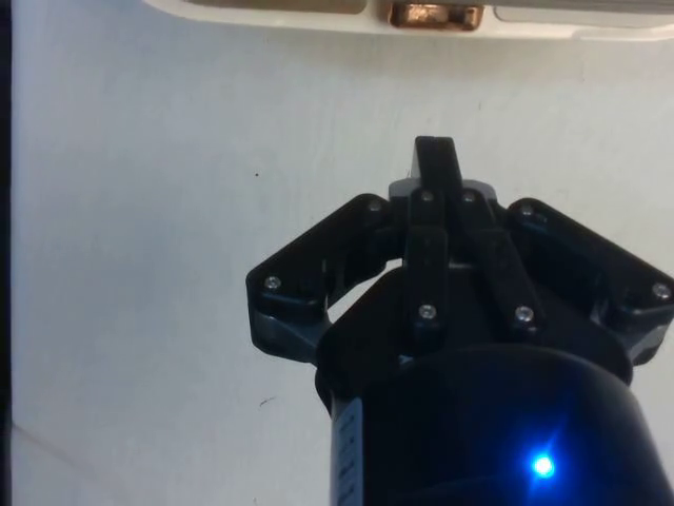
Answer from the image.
> Distance from camera to the point at (61, 221): does it exceed 1000 mm? Answer yes or no.
no
> Distance from camera to the point at (193, 452): does it exceed 310 mm? Answer yes or no.
yes
> Distance from camera to the point at (239, 163): does it exceed 200 mm? Answer yes or no.
yes
> Distance from camera to the point at (140, 464): does it exceed 1000 mm? Answer yes or no.
no
> Distance from camera to the point at (52, 267): does it exceed 200 mm? Answer yes or no.
yes
> Distance from camera to the point at (294, 480): does it exceed 400 mm? Answer yes or no.
yes
